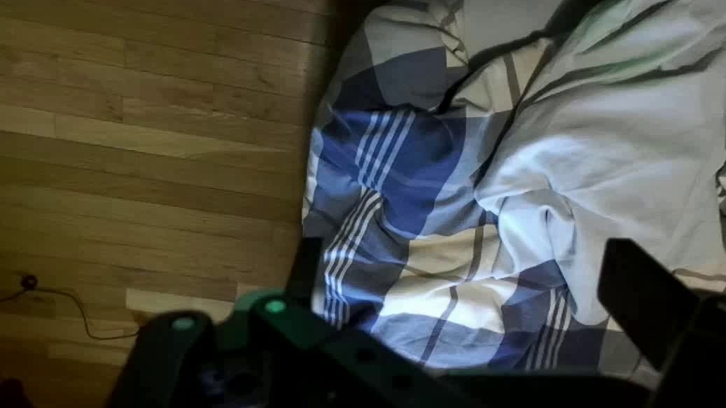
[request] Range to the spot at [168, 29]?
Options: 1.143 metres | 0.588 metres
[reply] 1.143 metres
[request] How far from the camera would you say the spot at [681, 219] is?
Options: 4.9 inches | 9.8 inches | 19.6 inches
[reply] 19.6 inches
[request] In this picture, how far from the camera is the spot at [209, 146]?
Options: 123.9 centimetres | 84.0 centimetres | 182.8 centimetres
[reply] 123.9 centimetres
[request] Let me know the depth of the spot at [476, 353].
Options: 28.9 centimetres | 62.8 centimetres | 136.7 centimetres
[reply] 62.8 centimetres
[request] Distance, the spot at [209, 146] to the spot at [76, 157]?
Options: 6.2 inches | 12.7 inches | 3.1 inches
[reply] 12.7 inches
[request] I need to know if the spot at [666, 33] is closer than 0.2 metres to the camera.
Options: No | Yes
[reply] No
